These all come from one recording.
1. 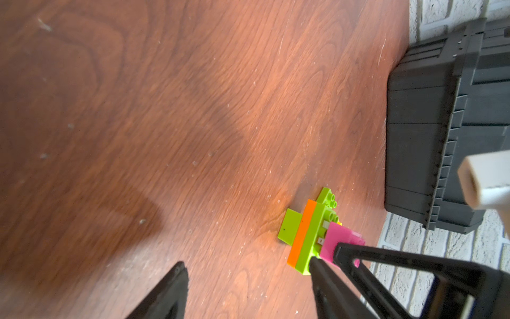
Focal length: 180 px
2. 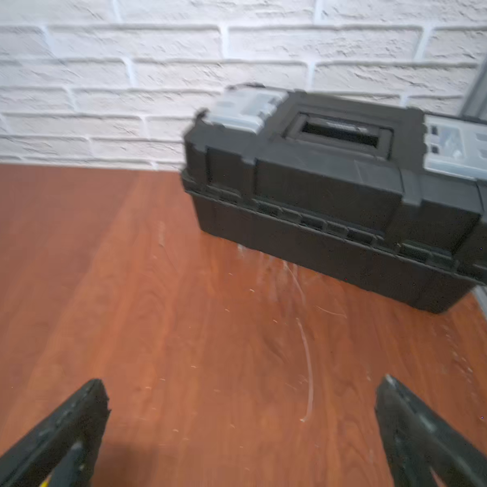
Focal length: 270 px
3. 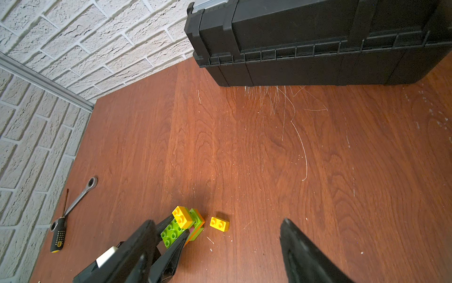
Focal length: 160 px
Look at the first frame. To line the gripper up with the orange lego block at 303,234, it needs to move 5.2 centimetres right.
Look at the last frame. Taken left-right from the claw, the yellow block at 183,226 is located 6.4 centimetres left.
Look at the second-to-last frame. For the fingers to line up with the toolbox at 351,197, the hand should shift 11.8 centimetres right.
